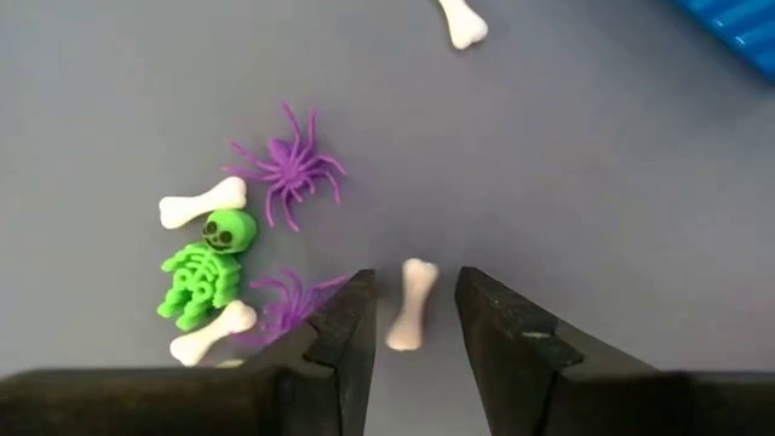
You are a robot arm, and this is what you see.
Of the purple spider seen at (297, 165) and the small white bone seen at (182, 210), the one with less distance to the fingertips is the purple spider.
